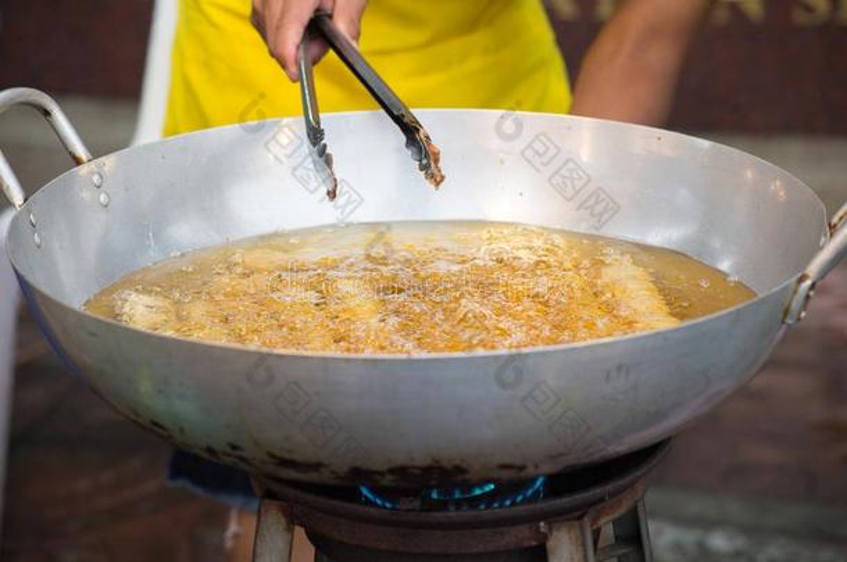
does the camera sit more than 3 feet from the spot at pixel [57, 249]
yes
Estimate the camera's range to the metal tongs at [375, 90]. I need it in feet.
4.8 feet
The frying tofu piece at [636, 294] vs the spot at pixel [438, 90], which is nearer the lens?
the frying tofu piece at [636, 294]
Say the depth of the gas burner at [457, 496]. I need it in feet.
4.4 feet
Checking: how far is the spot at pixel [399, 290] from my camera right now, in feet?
4.7 feet
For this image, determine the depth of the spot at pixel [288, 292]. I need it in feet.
4.7 feet
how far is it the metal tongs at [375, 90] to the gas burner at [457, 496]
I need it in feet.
1.1 feet
